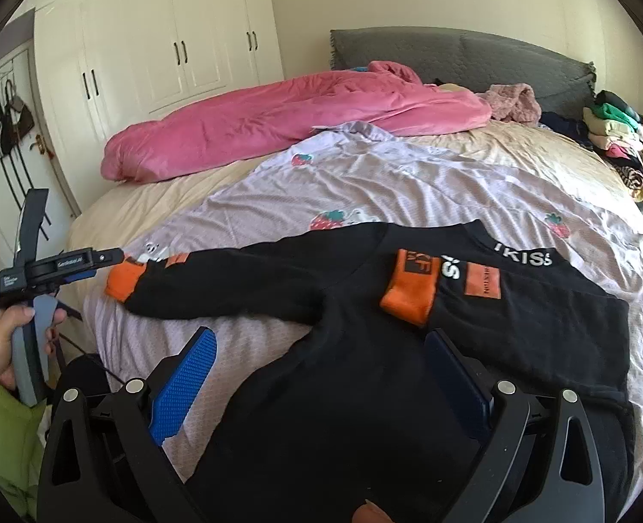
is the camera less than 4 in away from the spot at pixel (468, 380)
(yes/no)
yes
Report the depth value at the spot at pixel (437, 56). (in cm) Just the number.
133.7
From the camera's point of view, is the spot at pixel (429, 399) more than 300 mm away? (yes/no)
no
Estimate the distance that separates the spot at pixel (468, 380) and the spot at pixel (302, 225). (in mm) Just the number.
331
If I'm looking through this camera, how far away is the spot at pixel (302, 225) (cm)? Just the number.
37.9
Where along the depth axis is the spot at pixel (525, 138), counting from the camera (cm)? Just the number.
79.2
